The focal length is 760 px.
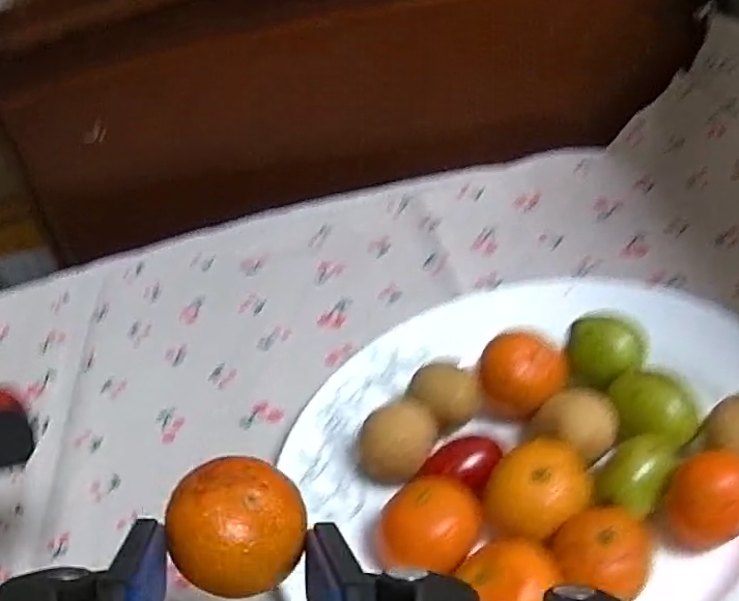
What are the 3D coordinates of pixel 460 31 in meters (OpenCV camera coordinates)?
(0.055, -0.150, 0.415)

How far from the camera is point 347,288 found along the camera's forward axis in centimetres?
38.3

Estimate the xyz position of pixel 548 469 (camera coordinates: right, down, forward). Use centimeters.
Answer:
(5.7, 5.2, 23.5)

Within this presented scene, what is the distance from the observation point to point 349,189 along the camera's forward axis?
0.48 meters

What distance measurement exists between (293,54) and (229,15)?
43 mm

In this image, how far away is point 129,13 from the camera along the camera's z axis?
0.39 meters

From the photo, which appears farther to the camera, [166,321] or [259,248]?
[259,248]

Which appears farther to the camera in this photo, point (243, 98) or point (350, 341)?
point (243, 98)

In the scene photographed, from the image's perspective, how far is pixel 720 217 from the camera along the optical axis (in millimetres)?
360

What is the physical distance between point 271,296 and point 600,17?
0.799 ft

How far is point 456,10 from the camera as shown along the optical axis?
0.41 metres

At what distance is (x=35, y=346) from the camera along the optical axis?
39.2 cm

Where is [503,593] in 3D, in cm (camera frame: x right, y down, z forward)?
(4.0, 8.0, 20.3)

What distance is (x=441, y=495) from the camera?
236 millimetres

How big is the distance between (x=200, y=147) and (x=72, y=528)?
0.26 m

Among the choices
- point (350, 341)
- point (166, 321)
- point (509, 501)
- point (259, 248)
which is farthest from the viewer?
point (259, 248)

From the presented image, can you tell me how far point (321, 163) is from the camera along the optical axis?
0.47m

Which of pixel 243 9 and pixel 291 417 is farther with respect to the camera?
pixel 243 9

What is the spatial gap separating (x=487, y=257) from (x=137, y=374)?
0.596 feet

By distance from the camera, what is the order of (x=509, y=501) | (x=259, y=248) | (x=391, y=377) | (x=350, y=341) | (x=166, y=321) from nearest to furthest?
(x=509, y=501), (x=391, y=377), (x=350, y=341), (x=166, y=321), (x=259, y=248)

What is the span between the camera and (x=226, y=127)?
17.84 inches

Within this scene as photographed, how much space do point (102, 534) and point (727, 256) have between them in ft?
1.01
